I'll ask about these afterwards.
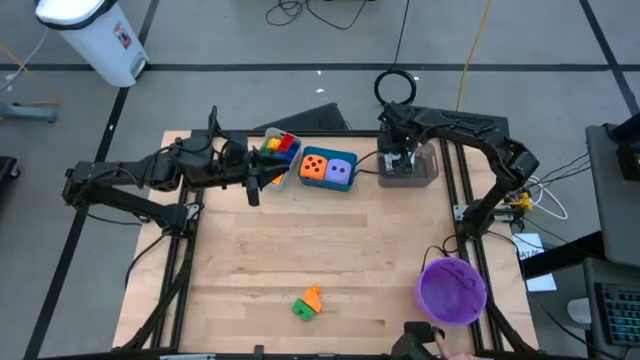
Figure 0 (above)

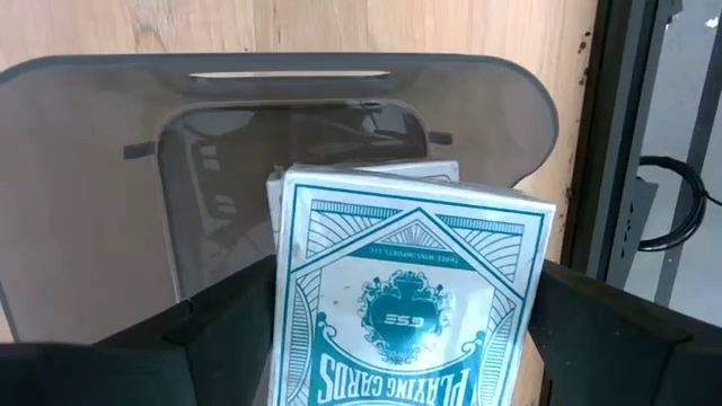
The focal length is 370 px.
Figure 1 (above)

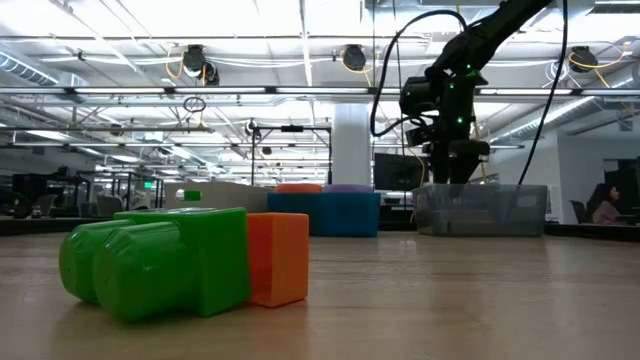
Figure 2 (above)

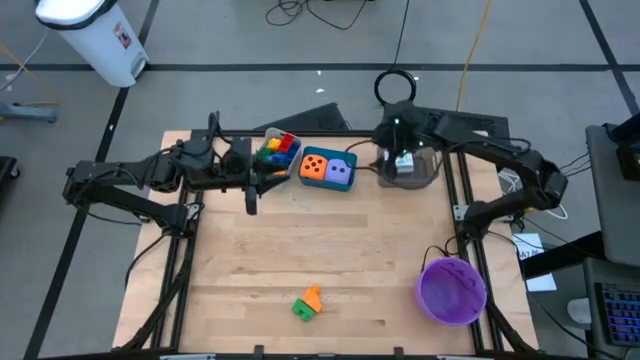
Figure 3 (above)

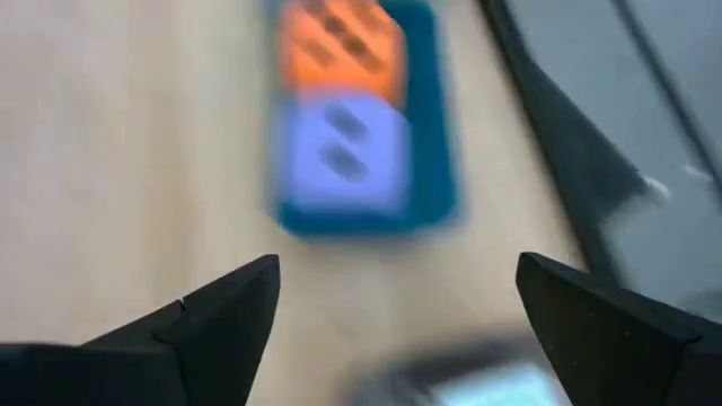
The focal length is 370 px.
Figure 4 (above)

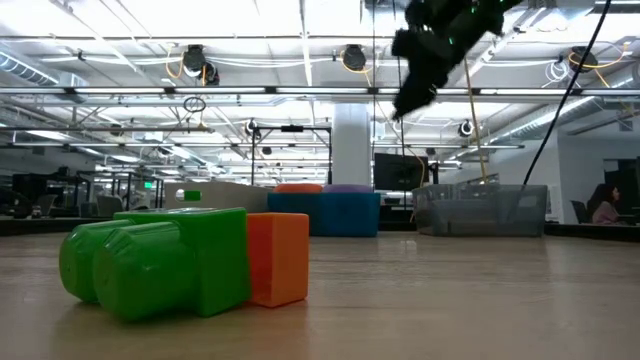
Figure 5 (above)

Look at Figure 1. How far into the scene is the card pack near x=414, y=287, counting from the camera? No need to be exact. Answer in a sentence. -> The scene depth at the card pack near x=414, y=287 is 0.09 meters.
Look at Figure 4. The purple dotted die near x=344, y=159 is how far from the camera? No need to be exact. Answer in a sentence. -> The camera sees the purple dotted die near x=344, y=159 at a depth of 0.23 meters.
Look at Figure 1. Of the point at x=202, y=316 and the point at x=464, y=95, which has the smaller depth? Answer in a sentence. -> Comparing how far the point at x=202, y=316 and the point at x=464, y=95 are from the camera, the nearer is the point at x=202, y=316.
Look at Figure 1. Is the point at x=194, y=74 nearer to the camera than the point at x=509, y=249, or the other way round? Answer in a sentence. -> In the comparison between the point at x=509, y=249 and the point at x=194, y=74, the closer to the camera is the point at x=509, y=249.
